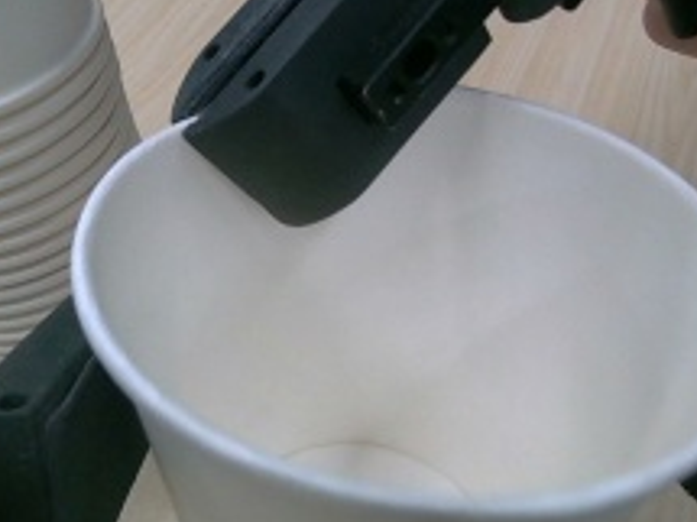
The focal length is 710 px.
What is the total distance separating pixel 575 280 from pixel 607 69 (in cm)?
25.7

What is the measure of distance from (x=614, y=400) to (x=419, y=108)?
0.149 ft

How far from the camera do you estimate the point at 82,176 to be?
0.532 feet

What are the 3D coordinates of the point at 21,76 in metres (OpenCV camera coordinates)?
(-0.065, -0.037, 0.139)

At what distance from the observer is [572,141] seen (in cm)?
9.0

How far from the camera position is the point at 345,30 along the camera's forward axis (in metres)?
0.089

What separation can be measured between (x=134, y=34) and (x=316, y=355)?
28.4 cm

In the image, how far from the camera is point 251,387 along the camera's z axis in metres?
0.102

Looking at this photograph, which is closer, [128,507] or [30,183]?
[30,183]

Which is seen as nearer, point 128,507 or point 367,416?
point 367,416

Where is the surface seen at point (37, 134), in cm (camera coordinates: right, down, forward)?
(-6.6, -2.7, 14.6)

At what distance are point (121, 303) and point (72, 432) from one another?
1.4 centimetres

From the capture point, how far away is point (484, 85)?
1.020 ft

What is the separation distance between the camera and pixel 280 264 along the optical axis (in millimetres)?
96

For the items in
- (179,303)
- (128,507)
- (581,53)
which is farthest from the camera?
(581,53)

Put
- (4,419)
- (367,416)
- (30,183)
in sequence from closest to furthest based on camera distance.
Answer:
(4,419), (367,416), (30,183)

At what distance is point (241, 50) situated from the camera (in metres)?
0.096

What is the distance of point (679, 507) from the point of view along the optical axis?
0.184 meters

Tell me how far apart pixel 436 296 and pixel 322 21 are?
4.2 cm

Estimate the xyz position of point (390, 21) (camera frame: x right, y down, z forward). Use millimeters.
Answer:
(5, -31, 92)

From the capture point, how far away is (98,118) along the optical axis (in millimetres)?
161

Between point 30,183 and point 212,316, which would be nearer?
point 212,316
